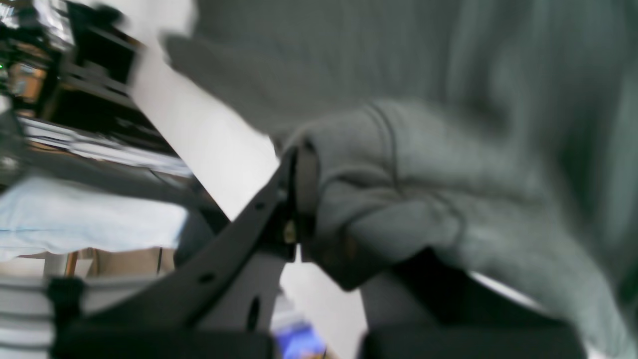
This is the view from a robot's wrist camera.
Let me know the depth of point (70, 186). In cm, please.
about 79.3 cm
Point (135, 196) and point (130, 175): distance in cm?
about 11.5 cm
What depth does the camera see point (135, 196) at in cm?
about 87.9 cm
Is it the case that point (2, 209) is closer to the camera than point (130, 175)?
yes
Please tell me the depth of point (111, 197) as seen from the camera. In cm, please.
about 83.0 cm
